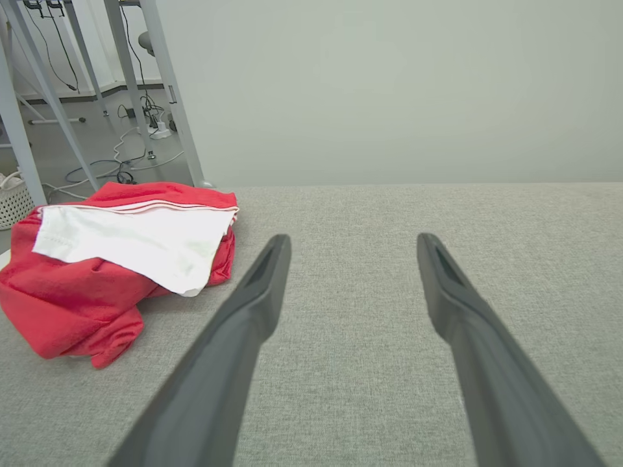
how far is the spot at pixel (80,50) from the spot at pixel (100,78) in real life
about 51.1 cm
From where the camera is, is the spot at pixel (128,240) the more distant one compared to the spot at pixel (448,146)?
no
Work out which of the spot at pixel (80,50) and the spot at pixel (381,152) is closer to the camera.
the spot at pixel (381,152)
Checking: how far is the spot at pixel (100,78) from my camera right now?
about 246.2 cm
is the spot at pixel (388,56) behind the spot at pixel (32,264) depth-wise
yes
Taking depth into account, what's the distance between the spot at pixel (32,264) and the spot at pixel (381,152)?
about 58.2 cm
